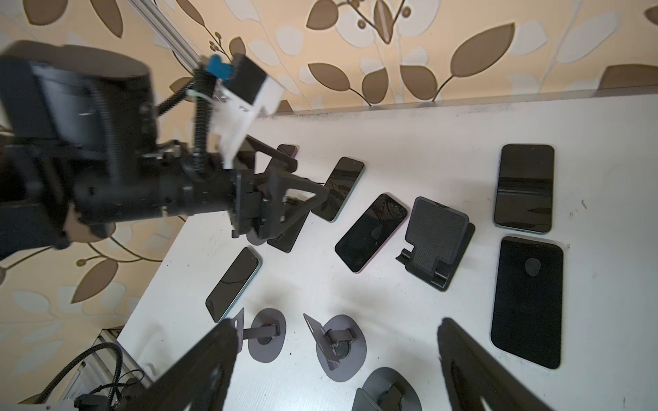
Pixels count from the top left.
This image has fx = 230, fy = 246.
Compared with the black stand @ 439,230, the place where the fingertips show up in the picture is lower.
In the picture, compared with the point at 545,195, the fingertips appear lower.
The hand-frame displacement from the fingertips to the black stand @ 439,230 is 13cm to the right, 8cm down and 19cm forward.
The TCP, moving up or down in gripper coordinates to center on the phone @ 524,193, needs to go 6cm down.
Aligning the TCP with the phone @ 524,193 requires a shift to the right.
